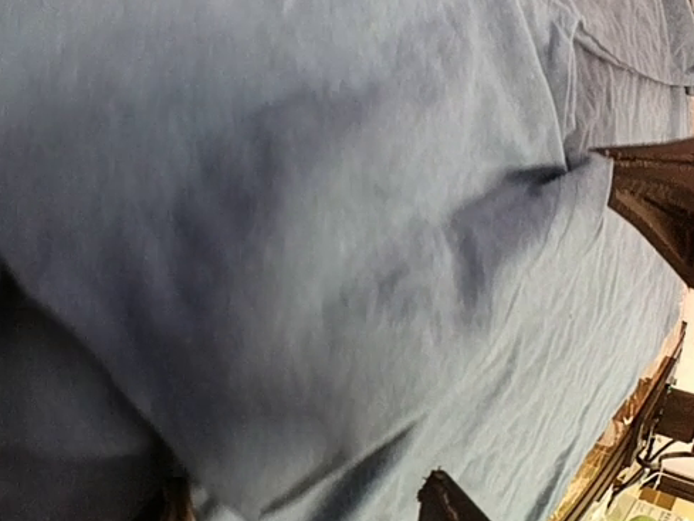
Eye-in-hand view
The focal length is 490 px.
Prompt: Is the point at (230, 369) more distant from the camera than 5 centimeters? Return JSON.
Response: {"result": true}

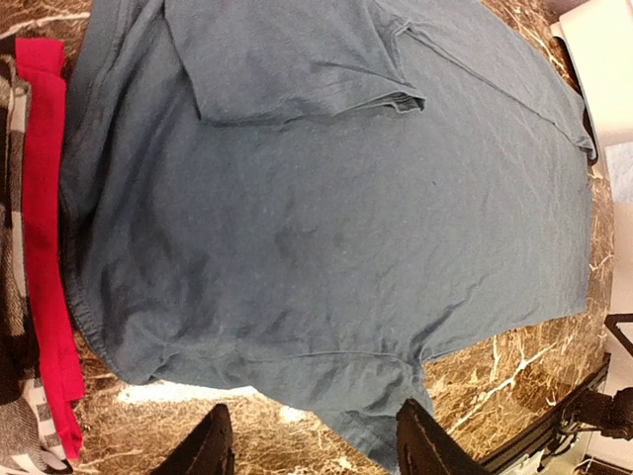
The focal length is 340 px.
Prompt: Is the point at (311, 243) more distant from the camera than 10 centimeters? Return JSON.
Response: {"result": true}

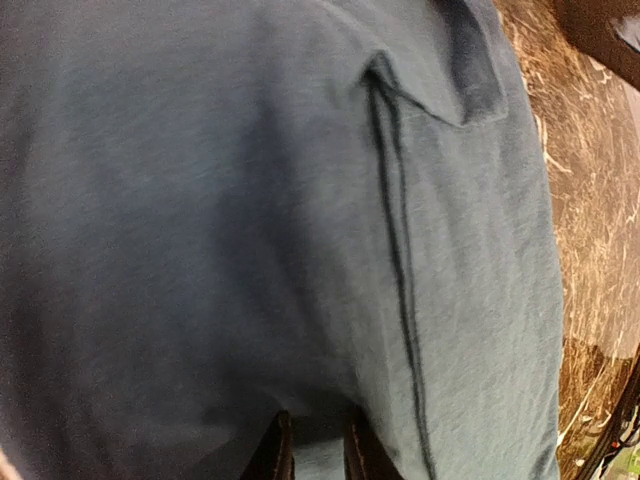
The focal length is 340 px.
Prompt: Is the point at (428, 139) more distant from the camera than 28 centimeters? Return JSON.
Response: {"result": false}

